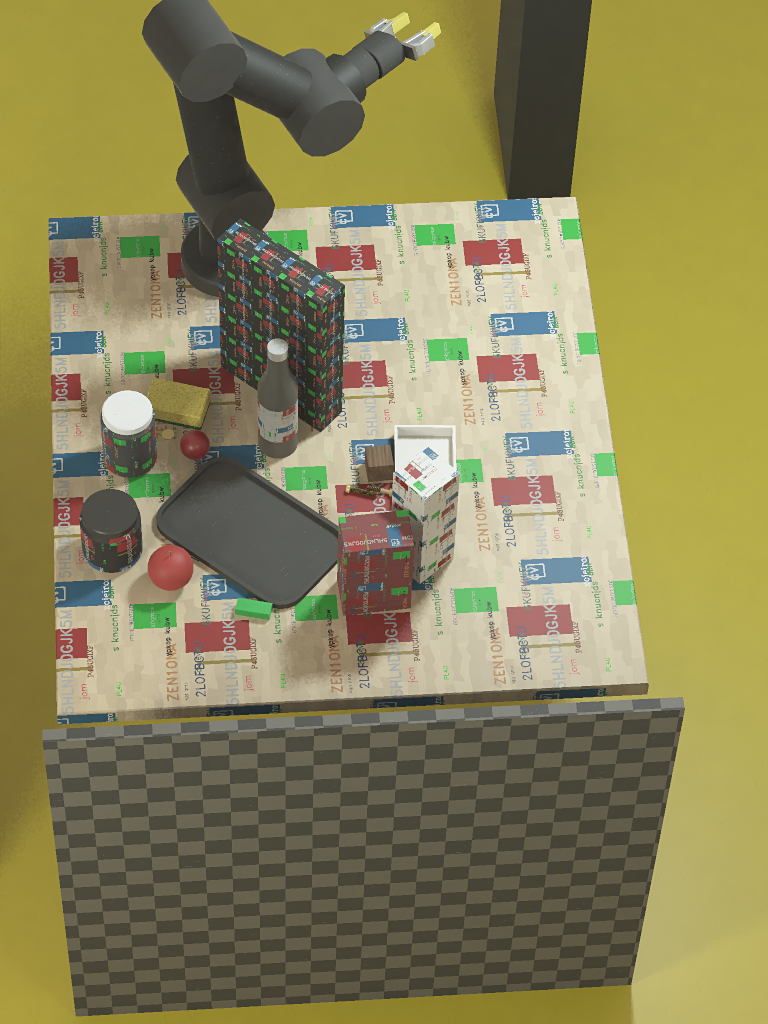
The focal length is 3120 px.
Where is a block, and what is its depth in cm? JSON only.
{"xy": [253, 608], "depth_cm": 450.3}
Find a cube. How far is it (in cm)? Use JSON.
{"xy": [379, 463], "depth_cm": 463.2}
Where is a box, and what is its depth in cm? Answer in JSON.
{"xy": [428, 509], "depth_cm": 441.1}
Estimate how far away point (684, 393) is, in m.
5.56
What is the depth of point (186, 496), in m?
4.63
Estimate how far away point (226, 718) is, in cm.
513.4
